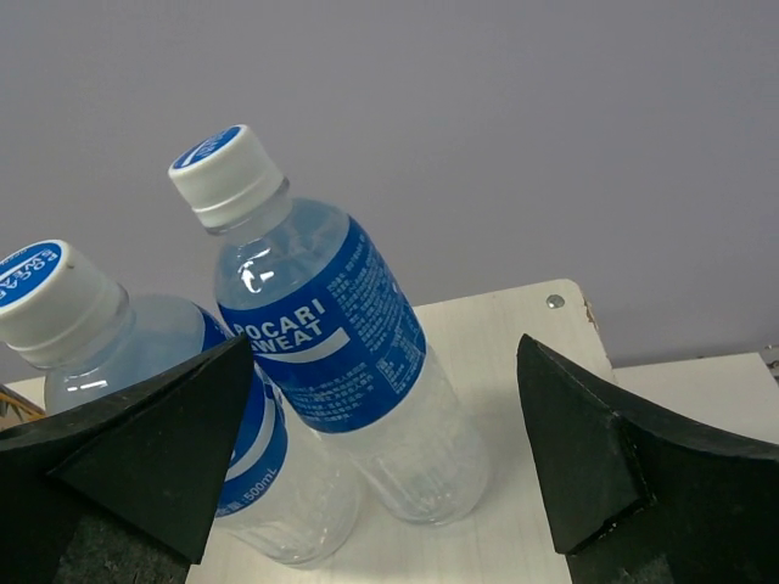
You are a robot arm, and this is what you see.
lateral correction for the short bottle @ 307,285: Left.
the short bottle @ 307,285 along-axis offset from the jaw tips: 10 mm.
